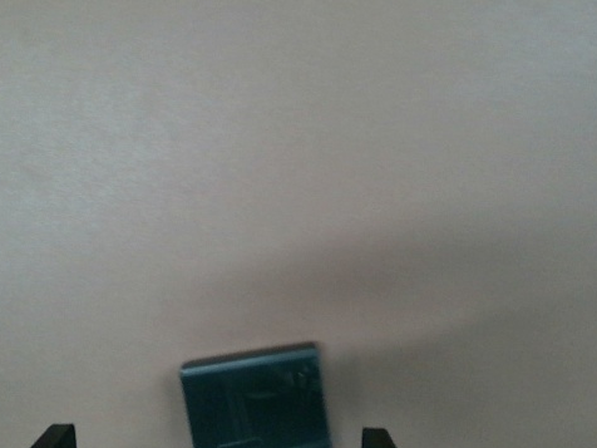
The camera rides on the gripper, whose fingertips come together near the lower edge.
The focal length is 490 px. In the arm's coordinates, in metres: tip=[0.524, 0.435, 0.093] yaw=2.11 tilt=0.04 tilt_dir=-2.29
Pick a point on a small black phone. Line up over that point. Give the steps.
Small black phone: at (258, 428)
Where the gripper would land: (234, 368)
Gap right in the picture ≈ 0.012 m
Gap up in the picture ≈ -0.032 m
Picture right, in the arm's axes = (cos(yaw), sin(yaw)) = (cos(2.11), sin(2.11)) = (-0.513, 0.858)
Picture up, in the arm's axes = (-sin(yaw), cos(yaw)) = (-0.858, -0.513)
Move = gap right · picture right + gap up · picture up = 0.012 · (-0.513, 0.858) + (-0.032) · (-0.858, -0.513) = (0.021, 0.027) m
New position = tip + move = (0.524, 0.435) + (0.021, 0.027) = (0.545, 0.462) m
Distance to move = √(0.021² + 0.027²) = 0.034 m
Lined up before moving (within 0.02 m)? 0.034 ≥ 0.02, so no
